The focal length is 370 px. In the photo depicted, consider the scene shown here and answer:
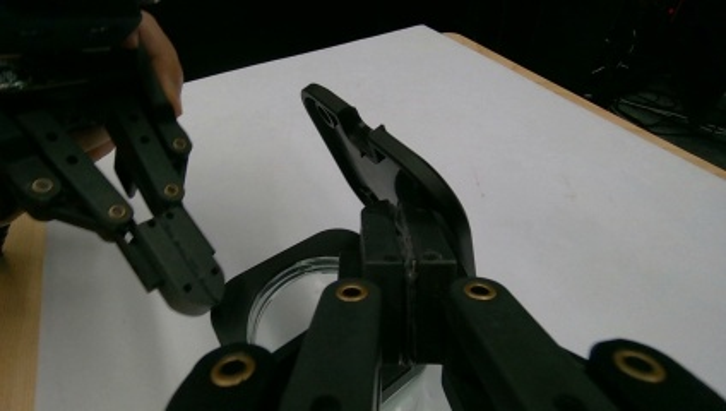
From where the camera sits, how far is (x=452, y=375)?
0.070 meters

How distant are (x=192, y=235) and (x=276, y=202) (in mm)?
153

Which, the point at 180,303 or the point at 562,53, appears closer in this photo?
the point at 180,303

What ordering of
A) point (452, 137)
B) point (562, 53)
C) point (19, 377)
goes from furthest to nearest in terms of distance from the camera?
point (562, 53)
point (452, 137)
point (19, 377)

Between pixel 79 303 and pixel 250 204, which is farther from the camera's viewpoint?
pixel 250 204

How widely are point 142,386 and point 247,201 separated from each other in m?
0.147

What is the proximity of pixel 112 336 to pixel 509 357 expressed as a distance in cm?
25.1

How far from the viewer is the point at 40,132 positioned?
13.1 cm

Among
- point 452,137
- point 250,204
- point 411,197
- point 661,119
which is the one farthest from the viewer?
point 661,119

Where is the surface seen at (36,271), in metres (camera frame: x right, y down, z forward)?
(-0.228, 0.046, 0.258)

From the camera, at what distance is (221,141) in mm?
363

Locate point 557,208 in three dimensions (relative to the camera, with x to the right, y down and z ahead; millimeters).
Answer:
(155, 2, 295)

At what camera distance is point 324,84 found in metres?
0.436

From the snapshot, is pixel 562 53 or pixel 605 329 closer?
pixel 605 329

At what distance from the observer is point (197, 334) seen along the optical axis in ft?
0.739

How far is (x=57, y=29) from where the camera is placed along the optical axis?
0.405ft

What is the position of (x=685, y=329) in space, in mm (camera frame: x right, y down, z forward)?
(196, 76, 224)

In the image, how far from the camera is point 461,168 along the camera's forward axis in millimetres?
329

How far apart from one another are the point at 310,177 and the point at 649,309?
10.27 inches

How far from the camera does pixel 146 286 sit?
5.50 inches

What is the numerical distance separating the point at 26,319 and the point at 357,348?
0.280 m

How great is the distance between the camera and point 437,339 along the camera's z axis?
0.250 feet

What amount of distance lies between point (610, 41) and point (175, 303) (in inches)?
68.16
